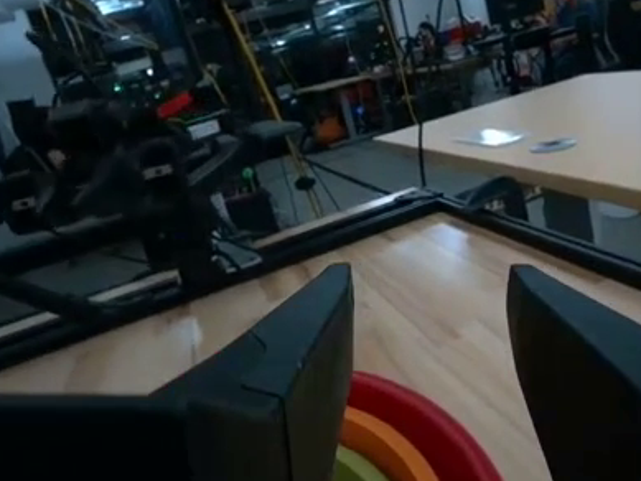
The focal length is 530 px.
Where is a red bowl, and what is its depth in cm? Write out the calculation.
Pixel: (462, 465)
Opposite edges: (415, 447), (445, 412)
Apparent span = sqrt((445 - 415)**2 + (447 - 412)**2) = 46 px
Real span ~ 1.9 cm
Distance = focal length * real span / apparent span = 530 * 1.9 / 46 = 21.9 cm
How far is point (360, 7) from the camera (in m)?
5.840
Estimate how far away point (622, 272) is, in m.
0.499
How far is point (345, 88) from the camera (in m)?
6.016
